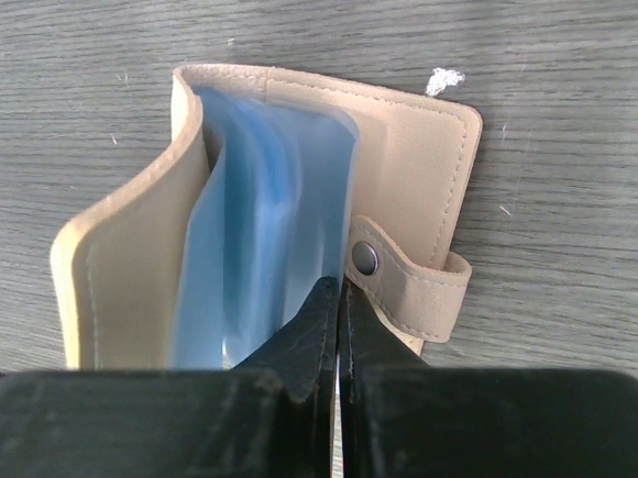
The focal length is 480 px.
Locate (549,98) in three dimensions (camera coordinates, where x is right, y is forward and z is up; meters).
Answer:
(0.056, 0.111, 0.034)

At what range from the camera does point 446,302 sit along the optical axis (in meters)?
0.122

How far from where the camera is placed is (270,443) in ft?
0.130

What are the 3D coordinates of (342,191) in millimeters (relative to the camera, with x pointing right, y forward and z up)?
(6, 125, 12)

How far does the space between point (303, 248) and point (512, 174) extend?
58 millimetres

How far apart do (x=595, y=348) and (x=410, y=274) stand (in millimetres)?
58

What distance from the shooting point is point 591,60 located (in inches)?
4.13

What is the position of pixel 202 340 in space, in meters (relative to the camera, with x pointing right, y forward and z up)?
(-0.029, 0.122, -0.026)

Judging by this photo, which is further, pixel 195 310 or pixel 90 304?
pixel 195 310

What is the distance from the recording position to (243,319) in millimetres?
129

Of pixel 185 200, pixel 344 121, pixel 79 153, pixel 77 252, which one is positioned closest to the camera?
pixel 77 252

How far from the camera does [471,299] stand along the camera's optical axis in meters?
0.137

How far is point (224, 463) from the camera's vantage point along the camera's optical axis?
0.032m

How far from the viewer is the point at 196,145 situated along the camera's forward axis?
0.109 m

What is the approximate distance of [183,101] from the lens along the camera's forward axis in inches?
4.62

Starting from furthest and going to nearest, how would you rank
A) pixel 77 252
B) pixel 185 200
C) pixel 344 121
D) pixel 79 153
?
pixel 79 153 → pixel 344 121 → pixel 185 200 → pixel 77 252

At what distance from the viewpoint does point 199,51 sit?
0.147 meters

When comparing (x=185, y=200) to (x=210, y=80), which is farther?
(x=210, y=80)

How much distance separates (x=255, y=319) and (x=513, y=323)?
0.241 ft

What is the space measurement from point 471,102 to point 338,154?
3.6 centimetres

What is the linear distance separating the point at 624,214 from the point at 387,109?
0.065 metres

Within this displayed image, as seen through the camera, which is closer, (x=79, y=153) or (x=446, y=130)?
(x=446, y=130)

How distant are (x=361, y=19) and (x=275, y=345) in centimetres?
8.6
